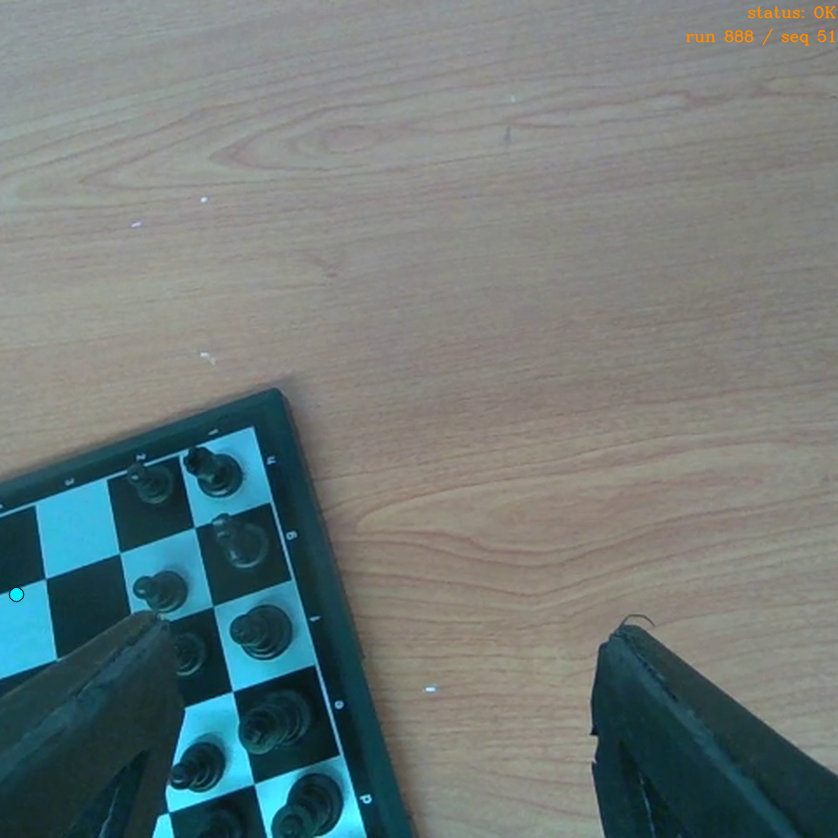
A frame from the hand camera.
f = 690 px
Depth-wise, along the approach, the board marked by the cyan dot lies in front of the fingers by 137 mm.
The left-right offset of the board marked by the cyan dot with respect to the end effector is 148 mm left.
